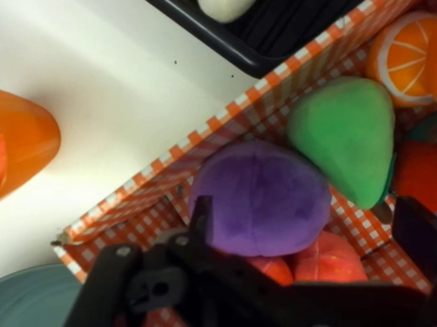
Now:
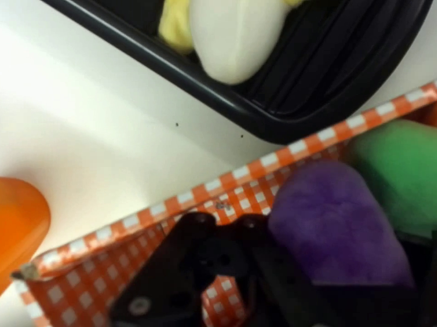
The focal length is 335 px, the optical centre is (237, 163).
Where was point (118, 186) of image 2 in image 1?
[120, 115]
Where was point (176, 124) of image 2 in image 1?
[175, 62]
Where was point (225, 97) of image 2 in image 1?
[217, 35]
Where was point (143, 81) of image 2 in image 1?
[148, 21]
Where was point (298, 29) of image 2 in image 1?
out of view
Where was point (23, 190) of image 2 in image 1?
[39, 109]
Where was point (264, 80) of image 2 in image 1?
[255, 26]
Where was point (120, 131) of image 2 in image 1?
[125, 65]
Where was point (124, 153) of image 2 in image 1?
[128, 85]
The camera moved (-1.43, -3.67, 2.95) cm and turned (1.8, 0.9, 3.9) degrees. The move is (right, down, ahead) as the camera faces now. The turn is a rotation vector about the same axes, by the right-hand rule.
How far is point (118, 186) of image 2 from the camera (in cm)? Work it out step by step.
Match in image 1: (120, 115)
Lens distortion: small
With the camera's turn undone = (120, 115) rotated by (-1.8, -0.9, -3.9) degrees = (112, 134)
Disparity in y = 134 - 186 = -52 px
Pixels from centre = 134 - 163 = -29 px
Depth = (focal length * move down - pixels from centre * move ahead) / disparity = (335 * (-3.67) - (-29) * 2.95) / (-52) = (-1229.45 - (-85.55)) / (-52) = -1143.9 / (-52) = 22.0 cm
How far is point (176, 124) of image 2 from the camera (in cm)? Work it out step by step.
Match in image 1: (175, 62)
Lens distortion: small
With the camera's turn undone = (175, 62) rotated by (-1.8, -0.9, -3.9) degrees = (164, 78)
Disparity in y = 78 - 124 = -46 px
Pixels from centre = 78 - 163 = -85 px
Depth = (focal length * move down - pixels from centre * move ahead) / disparity = (335 * (-3.67) - (-85) * 2.95) / (-46) = (-1229.45 - (-250.75)) / (-46) = -978.7 / (-46) = 21.3 cm
